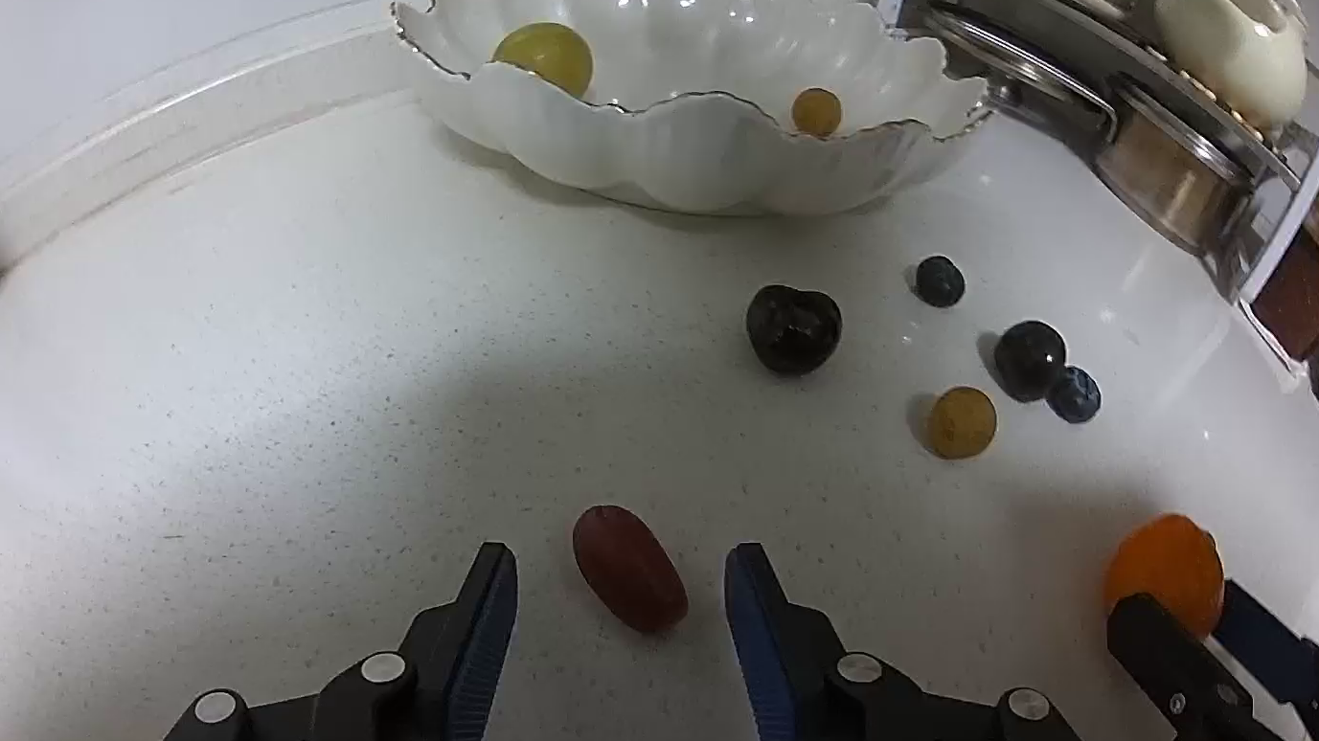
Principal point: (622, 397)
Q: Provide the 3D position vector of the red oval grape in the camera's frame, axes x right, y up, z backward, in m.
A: [0.002, -0.035, -0.125]
